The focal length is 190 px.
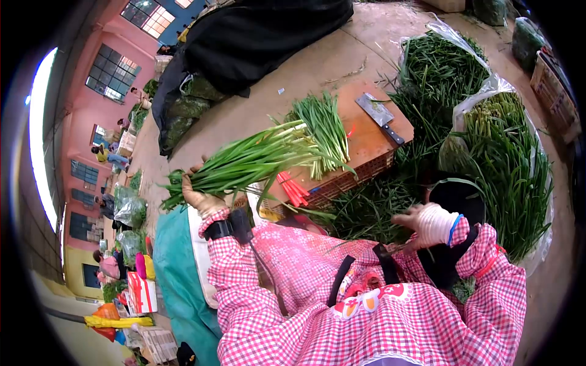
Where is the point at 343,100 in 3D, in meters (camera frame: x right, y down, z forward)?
(0.171, -0.353, 0.712)

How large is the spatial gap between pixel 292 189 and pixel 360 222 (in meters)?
0.316

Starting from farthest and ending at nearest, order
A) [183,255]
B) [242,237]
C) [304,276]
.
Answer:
1. [183,255]
2. [304,276]
3. [242,237]

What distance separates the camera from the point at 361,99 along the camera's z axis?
0.676m

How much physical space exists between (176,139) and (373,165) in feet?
6.632

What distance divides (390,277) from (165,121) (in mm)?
2079

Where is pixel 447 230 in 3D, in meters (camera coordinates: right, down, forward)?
(0.267, 0.083, 0.262)

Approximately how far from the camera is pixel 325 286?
438mm

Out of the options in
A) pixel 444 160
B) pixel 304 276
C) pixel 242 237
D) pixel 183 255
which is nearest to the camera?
pixel 242 237

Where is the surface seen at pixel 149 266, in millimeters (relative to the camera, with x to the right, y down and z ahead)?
(-1793, 962, 1500)

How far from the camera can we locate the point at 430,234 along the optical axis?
0.961ft

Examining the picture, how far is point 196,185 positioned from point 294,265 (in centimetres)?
31.8

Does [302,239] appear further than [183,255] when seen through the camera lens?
No

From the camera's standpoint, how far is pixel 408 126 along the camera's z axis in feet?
1.851

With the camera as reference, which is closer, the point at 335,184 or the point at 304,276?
the point at 304,276

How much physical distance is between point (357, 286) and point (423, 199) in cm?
50.4

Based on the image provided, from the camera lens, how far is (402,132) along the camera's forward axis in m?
0.555

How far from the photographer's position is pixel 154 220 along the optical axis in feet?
5.390

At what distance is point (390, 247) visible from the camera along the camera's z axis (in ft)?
1.469

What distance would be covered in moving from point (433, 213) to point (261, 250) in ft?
1.448

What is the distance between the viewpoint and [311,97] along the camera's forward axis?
0.747 metres

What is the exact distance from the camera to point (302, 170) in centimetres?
70.1
